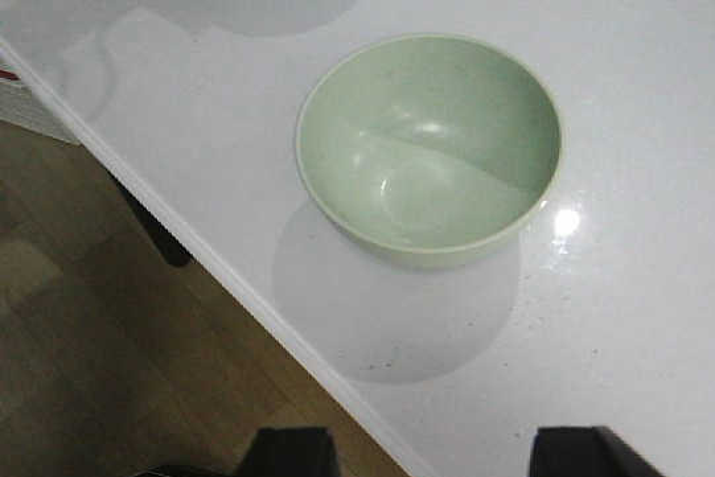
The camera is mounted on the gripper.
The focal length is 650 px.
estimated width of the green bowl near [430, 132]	4.9 inches
